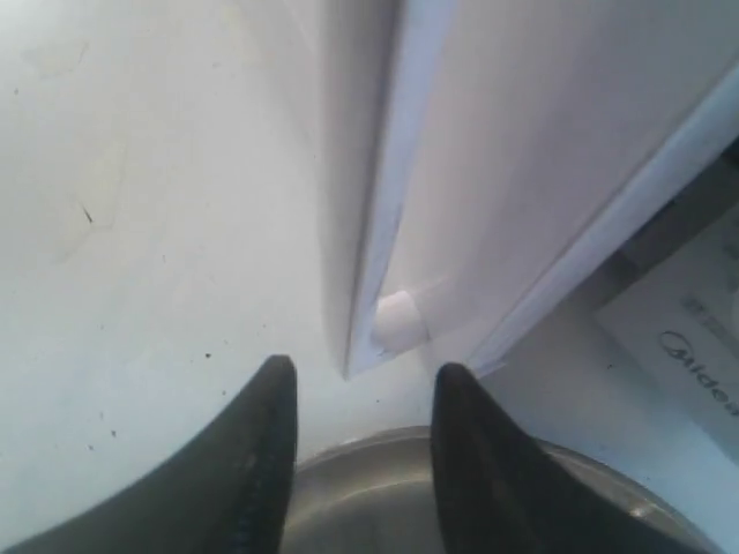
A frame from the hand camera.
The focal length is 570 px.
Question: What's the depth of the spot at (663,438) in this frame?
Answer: 0.236 metres.

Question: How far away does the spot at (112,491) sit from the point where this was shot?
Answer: 0.207 metres from the camera.

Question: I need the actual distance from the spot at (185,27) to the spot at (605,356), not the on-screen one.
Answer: Approximately 0.273 metres.

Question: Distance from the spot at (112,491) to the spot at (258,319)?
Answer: It's about 0.081 metres.

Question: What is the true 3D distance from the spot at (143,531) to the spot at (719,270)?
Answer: About 0.169 metres apart.

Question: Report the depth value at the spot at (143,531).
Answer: 0.060 metres from the camera.

